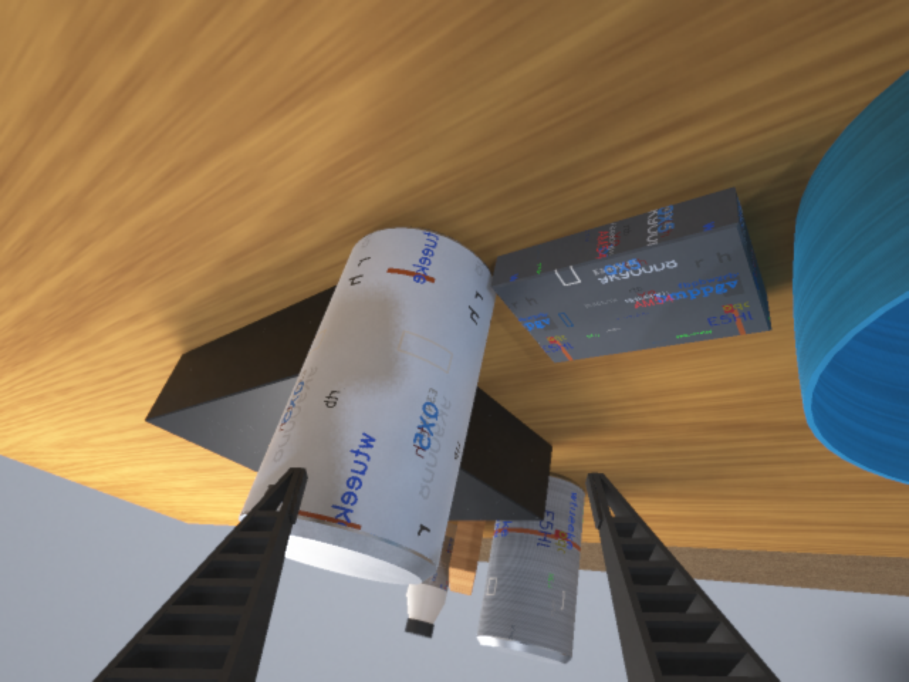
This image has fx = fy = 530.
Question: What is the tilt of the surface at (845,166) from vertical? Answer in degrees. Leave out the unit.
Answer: 8

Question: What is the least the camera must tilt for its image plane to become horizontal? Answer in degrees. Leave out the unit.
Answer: 58

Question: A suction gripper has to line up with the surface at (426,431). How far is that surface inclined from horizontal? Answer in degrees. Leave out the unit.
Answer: 90

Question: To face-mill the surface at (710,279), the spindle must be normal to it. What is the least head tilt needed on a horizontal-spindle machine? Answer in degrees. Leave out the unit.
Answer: 90

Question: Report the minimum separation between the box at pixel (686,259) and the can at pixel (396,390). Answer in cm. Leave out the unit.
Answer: 0.4

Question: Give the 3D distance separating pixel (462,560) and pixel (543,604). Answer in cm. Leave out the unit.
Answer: 11.4

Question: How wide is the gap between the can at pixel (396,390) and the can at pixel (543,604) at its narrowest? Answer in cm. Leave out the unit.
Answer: 18.9

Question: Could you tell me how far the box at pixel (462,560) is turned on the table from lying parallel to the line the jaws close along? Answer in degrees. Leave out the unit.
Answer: 89

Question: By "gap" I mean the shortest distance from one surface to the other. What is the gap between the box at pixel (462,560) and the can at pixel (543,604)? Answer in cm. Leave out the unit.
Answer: 3.8

